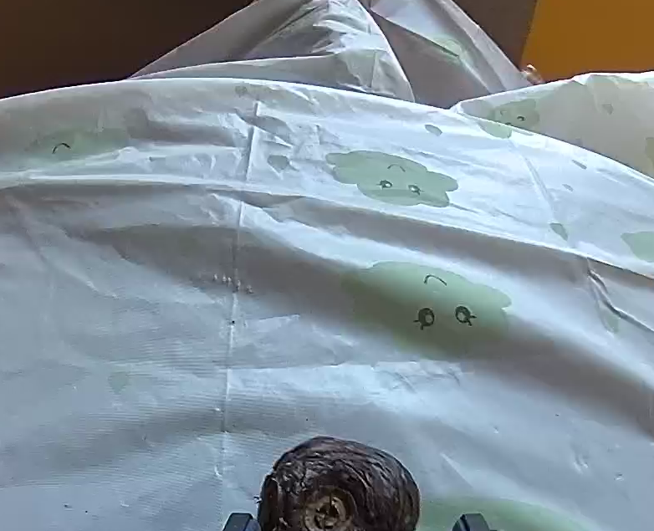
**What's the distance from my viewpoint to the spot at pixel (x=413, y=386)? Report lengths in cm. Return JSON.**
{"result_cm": 17.1}

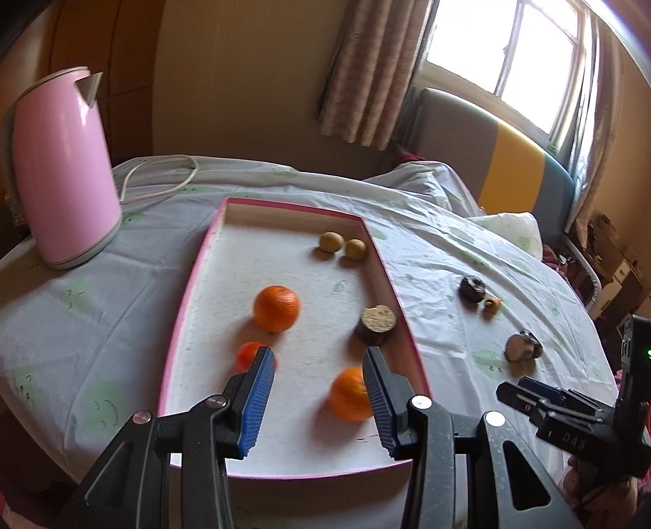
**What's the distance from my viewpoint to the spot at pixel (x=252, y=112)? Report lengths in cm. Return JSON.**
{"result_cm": 114.4}

